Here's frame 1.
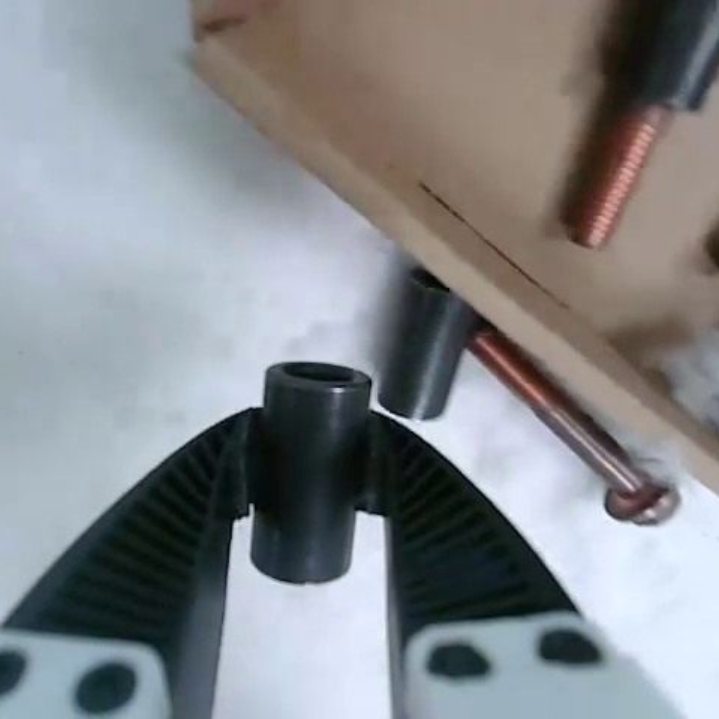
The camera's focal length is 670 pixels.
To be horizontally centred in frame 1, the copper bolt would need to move left.
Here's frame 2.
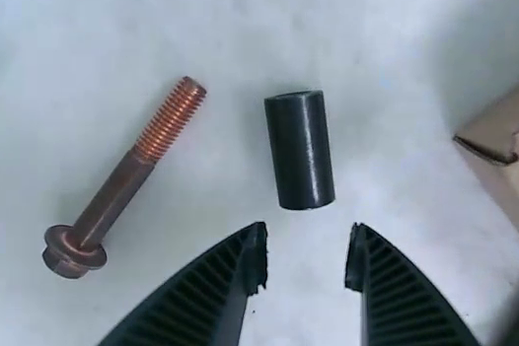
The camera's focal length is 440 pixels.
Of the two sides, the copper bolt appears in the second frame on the left.
